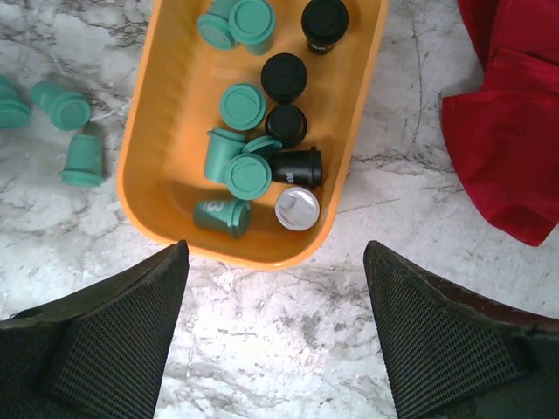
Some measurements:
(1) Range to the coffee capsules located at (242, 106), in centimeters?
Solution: approx. 26.5 cm
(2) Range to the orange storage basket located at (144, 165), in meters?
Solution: approx. 0.277 m
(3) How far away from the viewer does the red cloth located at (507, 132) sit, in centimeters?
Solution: approx. 27.1 cm
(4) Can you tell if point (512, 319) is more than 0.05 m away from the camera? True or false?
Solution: true
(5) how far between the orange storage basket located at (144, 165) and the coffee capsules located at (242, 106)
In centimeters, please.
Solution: approx. 9.3 cm
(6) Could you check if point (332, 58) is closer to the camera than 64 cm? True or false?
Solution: true
